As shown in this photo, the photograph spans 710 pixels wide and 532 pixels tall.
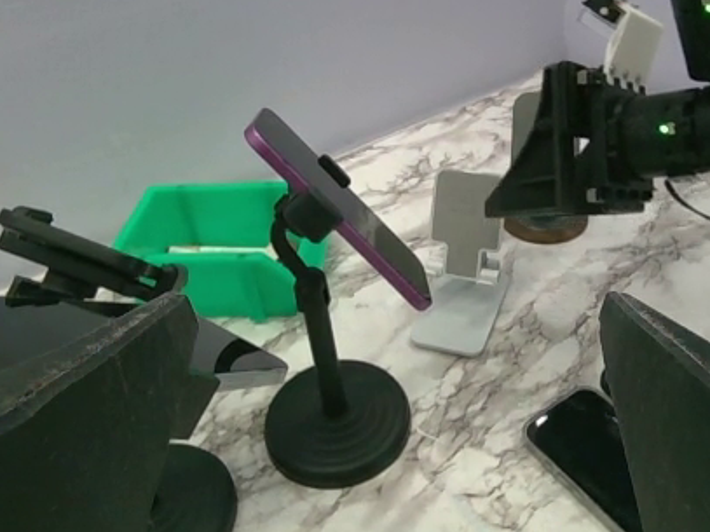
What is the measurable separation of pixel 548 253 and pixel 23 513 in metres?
0.627

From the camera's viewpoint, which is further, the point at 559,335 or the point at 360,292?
the point at 360,292

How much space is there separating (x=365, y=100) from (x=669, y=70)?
417mm

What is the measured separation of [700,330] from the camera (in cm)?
57.0

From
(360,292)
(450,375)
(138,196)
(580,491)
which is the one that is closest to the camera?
(580,491)

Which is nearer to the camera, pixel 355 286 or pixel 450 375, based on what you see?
pixel 450 375

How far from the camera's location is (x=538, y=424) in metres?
0.506

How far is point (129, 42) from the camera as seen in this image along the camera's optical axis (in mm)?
675

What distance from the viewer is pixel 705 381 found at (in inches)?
3.58

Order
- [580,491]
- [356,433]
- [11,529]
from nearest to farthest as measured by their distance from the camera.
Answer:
[11,529]
[580,491]
[356,433]

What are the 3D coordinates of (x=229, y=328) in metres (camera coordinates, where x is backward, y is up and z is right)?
(-0.646, -0.057, -0.113)

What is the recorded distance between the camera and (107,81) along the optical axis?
0.683m

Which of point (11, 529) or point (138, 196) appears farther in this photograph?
point (138, 196)

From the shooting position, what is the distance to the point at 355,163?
0.853m

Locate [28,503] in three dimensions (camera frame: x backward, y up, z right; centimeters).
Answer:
(-9.4, -3.0, -4.1)

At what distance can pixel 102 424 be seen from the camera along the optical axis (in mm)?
113

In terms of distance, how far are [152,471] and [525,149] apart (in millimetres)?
387

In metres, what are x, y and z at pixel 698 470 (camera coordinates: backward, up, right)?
(-0.094, -0.029, 0.049)

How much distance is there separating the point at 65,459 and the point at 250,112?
716mm

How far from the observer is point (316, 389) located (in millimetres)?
552

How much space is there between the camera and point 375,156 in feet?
2.820

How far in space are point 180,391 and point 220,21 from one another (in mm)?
636

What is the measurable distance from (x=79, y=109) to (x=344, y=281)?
307 mm
